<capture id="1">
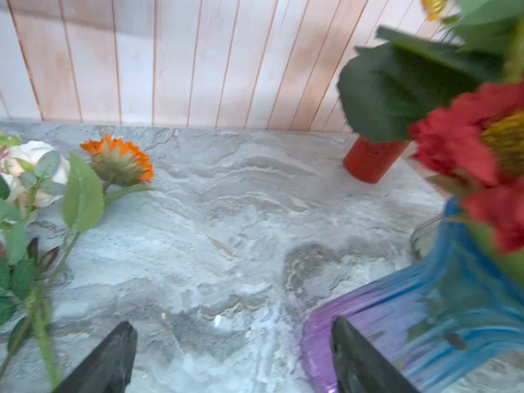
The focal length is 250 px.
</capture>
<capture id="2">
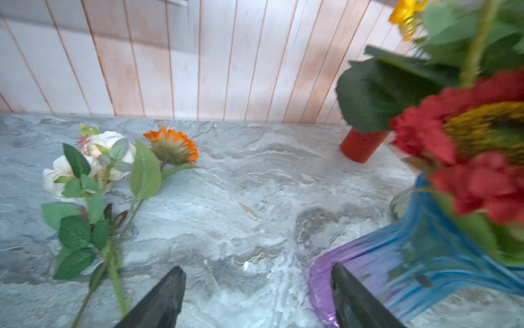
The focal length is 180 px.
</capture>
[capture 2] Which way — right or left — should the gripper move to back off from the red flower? left
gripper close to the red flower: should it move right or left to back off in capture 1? left
